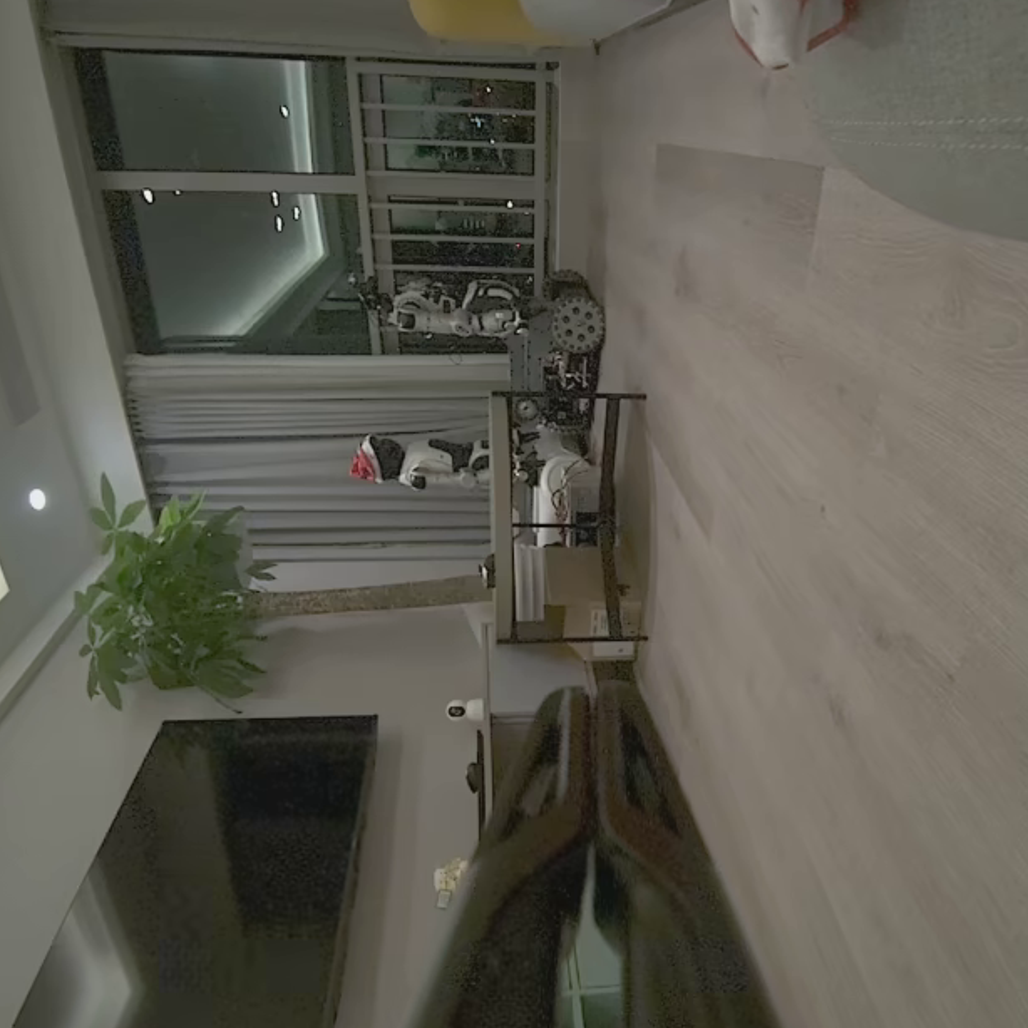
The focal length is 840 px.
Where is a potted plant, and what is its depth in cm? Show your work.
Location: (168, 605)
Endpoints: (83, 590), (255, 596)
Apparent span = √((255 - 83)² + (596 - 590)²) = 172 px
Actual span ≈ 82.1 cm
Distance from the camera = focal length × actual span / apparent span = 840 × 82.1 / 172 = 401.0 cm
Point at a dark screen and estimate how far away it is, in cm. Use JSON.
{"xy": [220, 881], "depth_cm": 251.1}
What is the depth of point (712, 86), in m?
1.713
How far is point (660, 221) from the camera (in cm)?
226.0
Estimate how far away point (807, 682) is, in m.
1.318
